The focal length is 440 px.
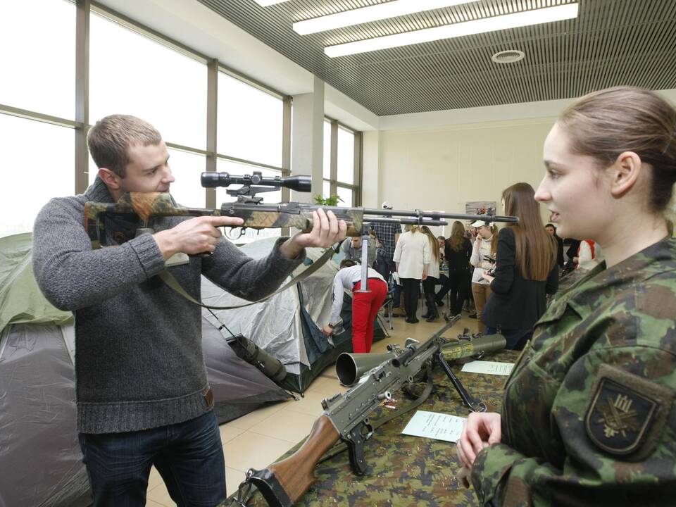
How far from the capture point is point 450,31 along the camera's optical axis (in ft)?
17.9

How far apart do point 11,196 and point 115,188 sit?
3.66 meters

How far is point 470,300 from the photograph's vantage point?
24.9ft

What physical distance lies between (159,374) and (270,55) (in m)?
6.19

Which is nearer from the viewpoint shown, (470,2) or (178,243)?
(178,243)

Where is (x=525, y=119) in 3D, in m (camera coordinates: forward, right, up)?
(8.69, 3.78, 2.70)

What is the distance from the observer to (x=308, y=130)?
295 inches

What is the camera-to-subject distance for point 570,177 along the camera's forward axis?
0.71 metres

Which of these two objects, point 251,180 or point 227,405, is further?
point 227,405

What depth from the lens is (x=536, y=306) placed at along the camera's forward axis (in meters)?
2.46

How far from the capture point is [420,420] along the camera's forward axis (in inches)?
55.7

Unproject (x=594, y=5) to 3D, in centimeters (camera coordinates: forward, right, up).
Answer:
(485, 290, 280)

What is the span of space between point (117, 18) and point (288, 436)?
464cm

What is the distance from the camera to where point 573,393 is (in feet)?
1.93

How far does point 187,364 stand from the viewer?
47.3 inches

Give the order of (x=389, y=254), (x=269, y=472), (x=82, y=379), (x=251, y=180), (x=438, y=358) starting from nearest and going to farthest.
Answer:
(x=269, y=472), (x=82, y=379), (x=251, y=180), (x=438, y=358), (x=389, y=254)

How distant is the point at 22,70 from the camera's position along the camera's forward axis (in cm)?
401

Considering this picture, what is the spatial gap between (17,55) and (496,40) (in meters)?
5.41

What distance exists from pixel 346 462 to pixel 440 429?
330mm

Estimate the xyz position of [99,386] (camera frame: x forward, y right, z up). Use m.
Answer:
(1.12, -0.60, -0.33)

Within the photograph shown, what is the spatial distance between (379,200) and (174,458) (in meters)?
9.19

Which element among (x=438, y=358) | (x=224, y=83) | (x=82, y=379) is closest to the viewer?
(x=82, y=379)

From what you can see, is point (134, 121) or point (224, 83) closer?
point (134, 121)
